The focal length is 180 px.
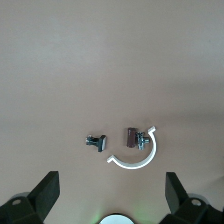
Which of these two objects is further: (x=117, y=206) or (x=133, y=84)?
(x=117, y=206)

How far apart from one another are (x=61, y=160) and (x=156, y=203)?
38.4cm

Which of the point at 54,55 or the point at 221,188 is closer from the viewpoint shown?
the point at 54,55

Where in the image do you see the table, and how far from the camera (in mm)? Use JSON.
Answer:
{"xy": [112, 198], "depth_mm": 676}

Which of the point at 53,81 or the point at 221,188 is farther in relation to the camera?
the point at 221,188

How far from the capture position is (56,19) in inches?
21.26

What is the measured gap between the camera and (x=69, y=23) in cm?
53.9

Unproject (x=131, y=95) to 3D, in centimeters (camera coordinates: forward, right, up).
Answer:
(57.5, 6.1, 5.2)

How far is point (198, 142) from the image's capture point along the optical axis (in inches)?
23.28

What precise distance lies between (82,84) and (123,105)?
0.146 meters

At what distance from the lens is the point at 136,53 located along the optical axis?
542 millimetres

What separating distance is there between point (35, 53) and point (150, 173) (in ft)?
1.803

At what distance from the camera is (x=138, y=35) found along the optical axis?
52.9 centimetres

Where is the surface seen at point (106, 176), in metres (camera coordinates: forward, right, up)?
(0.656, -0.020, -0.235)

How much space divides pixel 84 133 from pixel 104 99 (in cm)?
13.9

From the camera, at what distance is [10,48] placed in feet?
1.884

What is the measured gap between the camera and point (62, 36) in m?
0.550

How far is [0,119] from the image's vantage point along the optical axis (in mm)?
637
